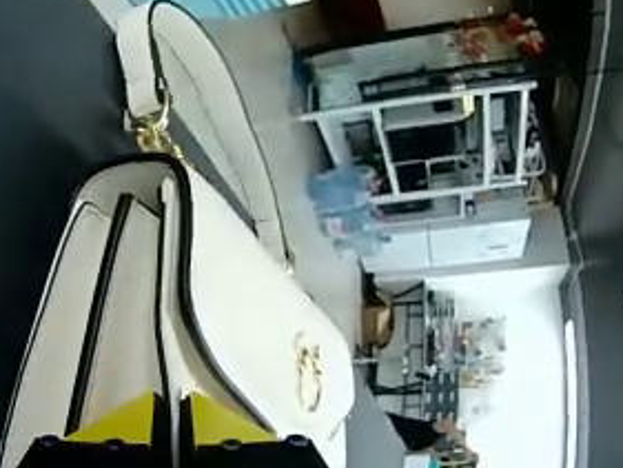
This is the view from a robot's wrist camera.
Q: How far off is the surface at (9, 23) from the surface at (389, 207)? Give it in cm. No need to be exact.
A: 497 centimetres
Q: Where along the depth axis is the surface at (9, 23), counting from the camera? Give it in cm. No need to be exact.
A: 12 centimetres
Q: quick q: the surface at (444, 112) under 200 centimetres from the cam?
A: no
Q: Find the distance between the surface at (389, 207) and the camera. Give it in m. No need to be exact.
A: 5.00 metres
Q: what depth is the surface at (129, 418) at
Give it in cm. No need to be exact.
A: 9 centimetres
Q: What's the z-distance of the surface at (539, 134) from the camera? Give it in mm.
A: 4032 millimetres
